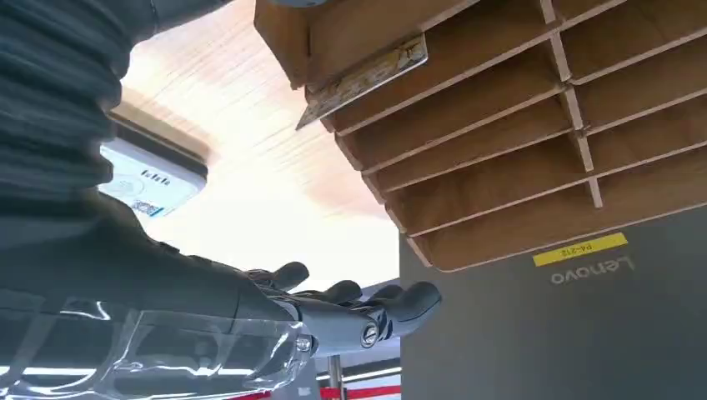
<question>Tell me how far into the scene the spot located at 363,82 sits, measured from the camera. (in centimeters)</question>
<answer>Looks like 13.3 cm.</answer>
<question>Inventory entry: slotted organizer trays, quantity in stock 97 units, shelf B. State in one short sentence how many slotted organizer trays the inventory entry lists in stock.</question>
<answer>The entry lists 97 units in stock.</answer>
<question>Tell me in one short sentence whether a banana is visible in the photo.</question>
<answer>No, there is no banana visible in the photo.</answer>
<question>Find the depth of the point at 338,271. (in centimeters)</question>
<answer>Depth: 61.9 cm.</answer>
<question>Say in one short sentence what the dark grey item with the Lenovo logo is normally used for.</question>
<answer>It looks like a laptop, which is normally used for computing tasks such as typing and browsing.</answer>
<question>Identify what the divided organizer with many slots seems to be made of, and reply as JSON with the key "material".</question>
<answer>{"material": "wood"}</answer>
